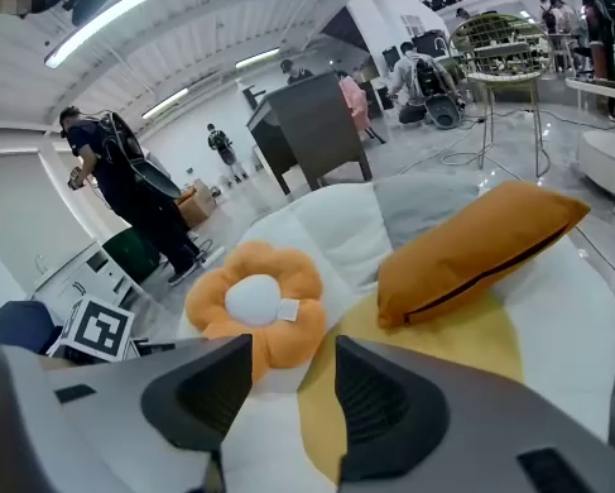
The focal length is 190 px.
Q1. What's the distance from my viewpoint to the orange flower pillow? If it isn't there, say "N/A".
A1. Approximately 0.37 m.

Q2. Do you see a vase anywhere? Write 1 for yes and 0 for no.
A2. 0

